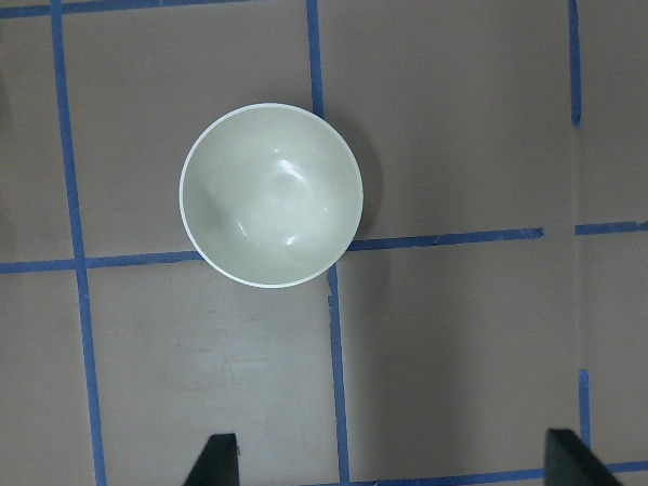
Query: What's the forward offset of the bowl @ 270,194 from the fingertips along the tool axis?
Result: Estimated 12.8 in.
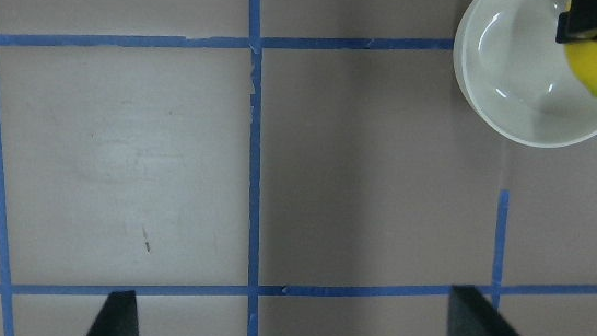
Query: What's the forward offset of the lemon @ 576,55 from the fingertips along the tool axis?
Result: Estimated 8.1 in.
